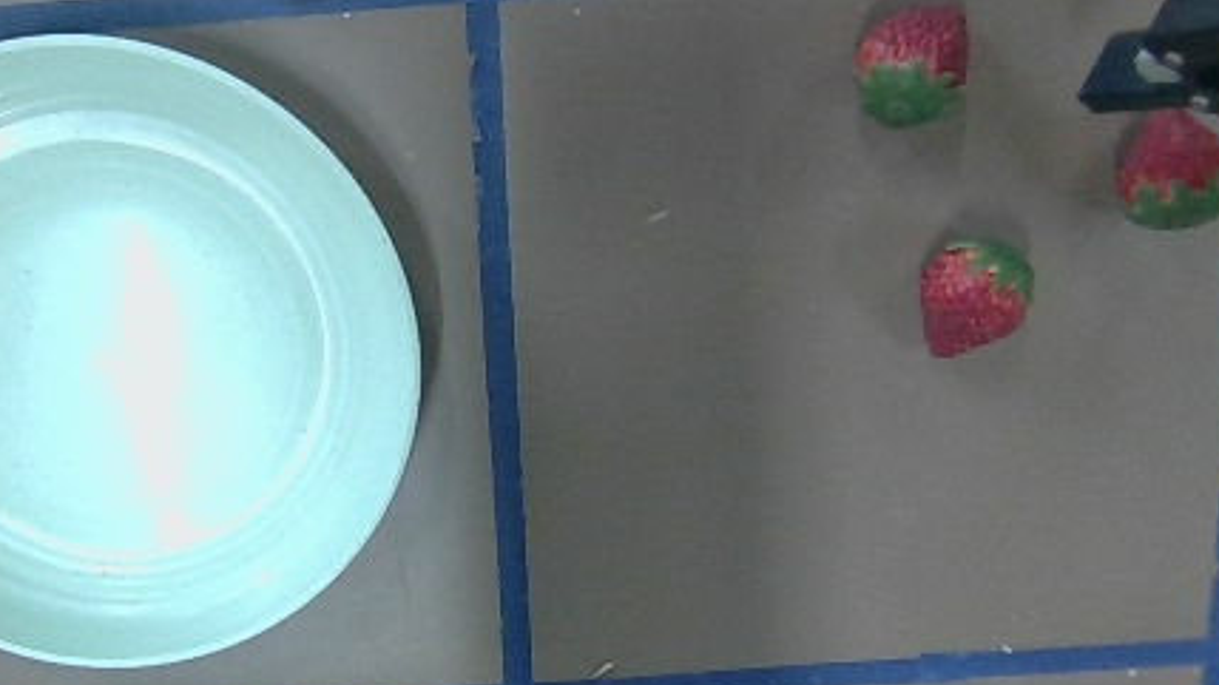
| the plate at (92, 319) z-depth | 41.7 cm |
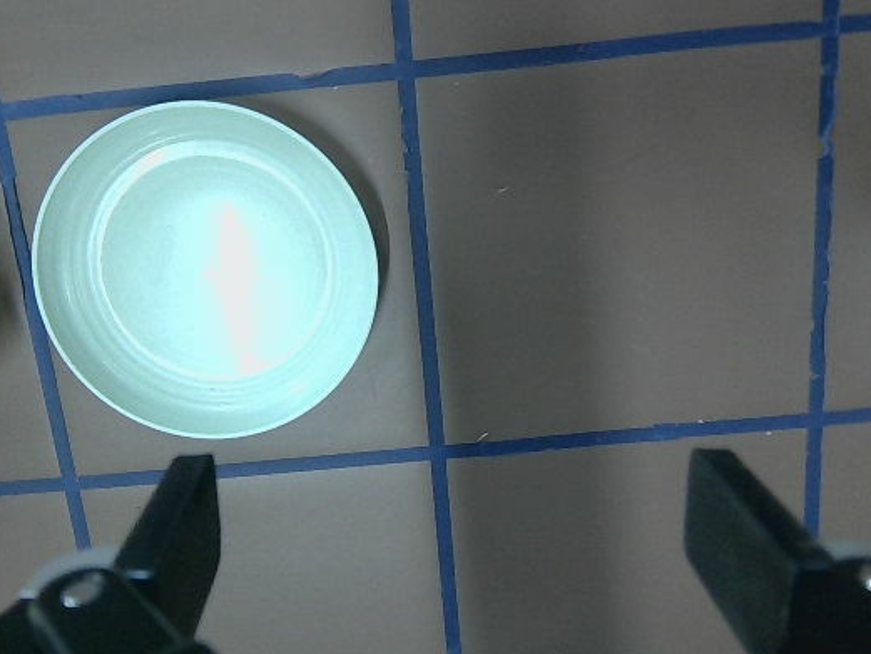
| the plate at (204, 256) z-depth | 46.3 cm |
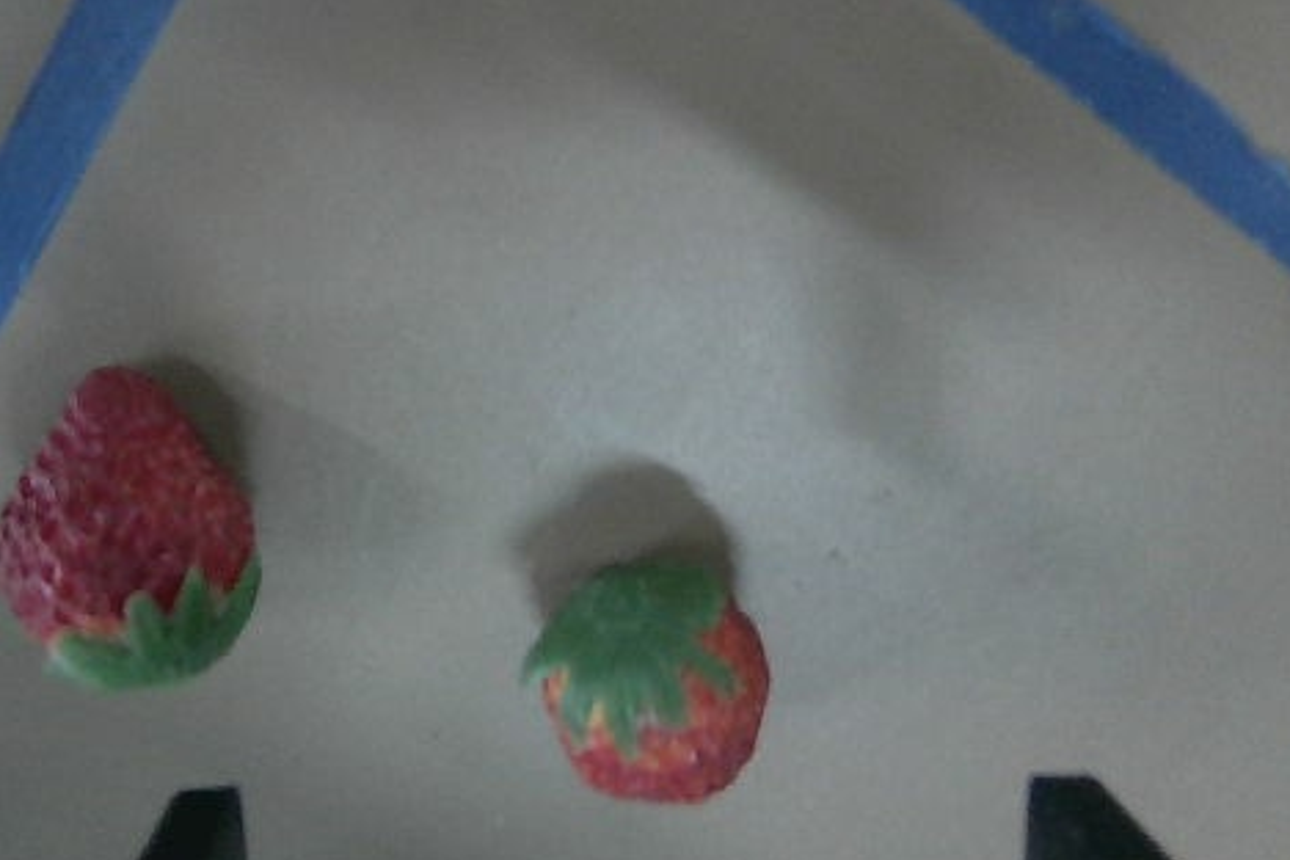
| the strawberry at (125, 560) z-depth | 15.1 cm |
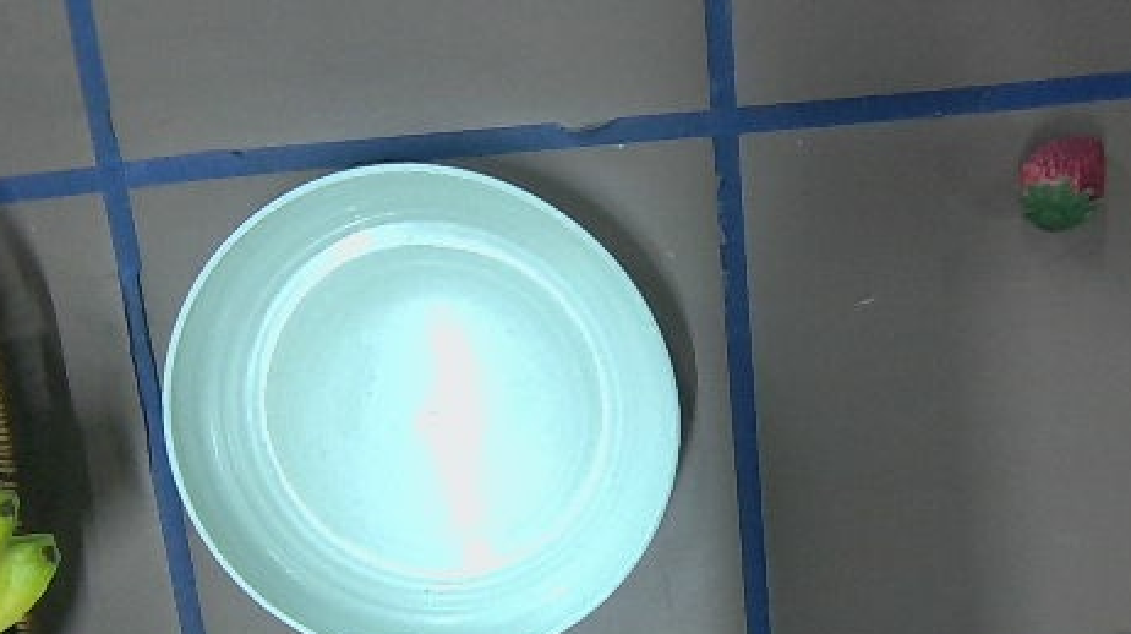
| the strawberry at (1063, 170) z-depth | 41.4 cm |
